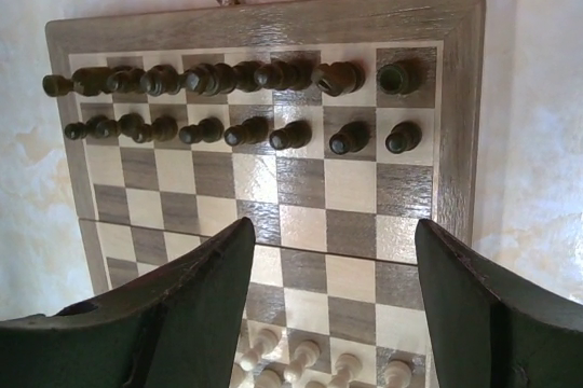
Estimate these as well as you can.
Operator: Relative to the line the gripper points along, is the dark pawn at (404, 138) more than 2 cm off?
A) Yes
B) No
Robot: A)
Operator: Is the pale pawn at (349, 366) located up or down from the dark pawn at (404, 138), as seen in the picture?
A) up
B) down
Robot: B)
Operator: Does pushing the gripper 12 cm ahead make its fingertips undershoot the dark pawn at (404, 138)?
A) No
B) Yes
Robot: A)
